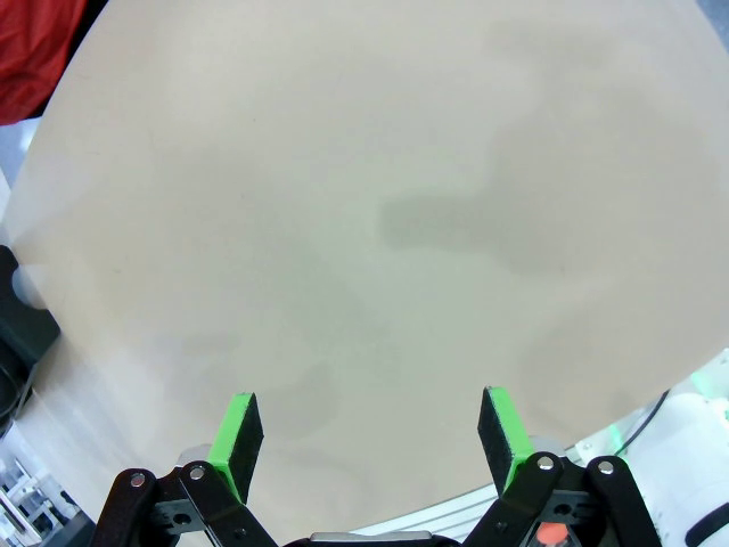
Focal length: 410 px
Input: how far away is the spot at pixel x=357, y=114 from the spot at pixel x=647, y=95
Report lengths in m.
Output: 0.206 metres
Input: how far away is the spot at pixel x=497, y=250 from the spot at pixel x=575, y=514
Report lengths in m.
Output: 0.216 metres
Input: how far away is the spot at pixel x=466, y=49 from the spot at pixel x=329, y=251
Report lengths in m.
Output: 0.176 metres
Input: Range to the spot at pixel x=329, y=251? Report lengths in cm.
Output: 31.1 centimetres
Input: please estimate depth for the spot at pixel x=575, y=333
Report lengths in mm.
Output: 284 millimetres
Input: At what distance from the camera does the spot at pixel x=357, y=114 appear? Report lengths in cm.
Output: 27.1 centimetres
